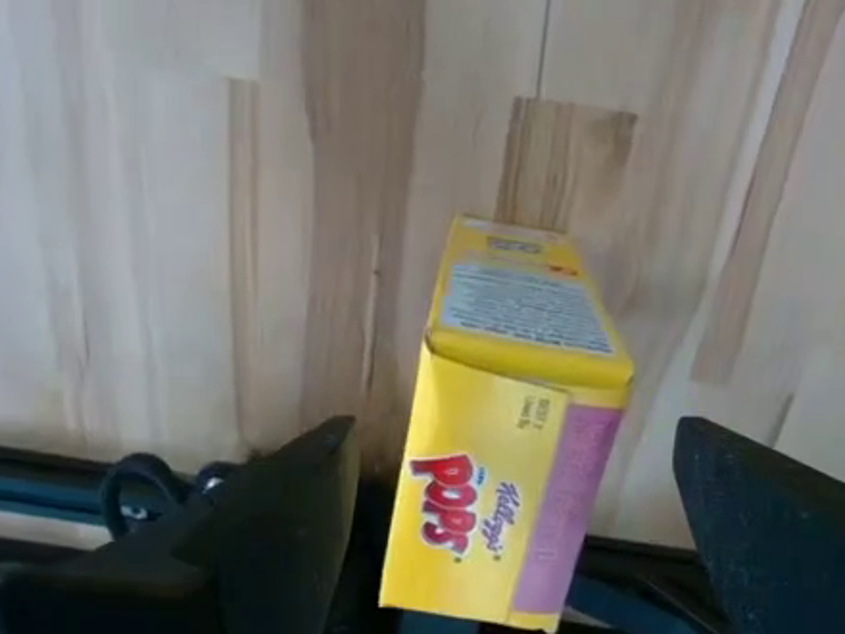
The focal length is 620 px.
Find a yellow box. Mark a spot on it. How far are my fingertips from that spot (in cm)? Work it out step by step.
Where the fingertips would meet: at (526, 448), depth ≈ 11.0 cm
Yellow box: at (527, 365), depth ≈ 12.1 cm
Ahead = object depth − fingertip depth = 12.1 − 11.0 = 1.1 cm
Right of the fingertips ≈ 0.1 cm
Down from the fingertips ≈ -1.4 cm
Straight-line distance = √(ahead² + right² + down²) = √(1.1² + 0.1² + (-1.4)²) = 1.8 cm
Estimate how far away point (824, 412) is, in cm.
25.2
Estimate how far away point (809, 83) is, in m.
0.21
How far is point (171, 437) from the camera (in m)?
0.27
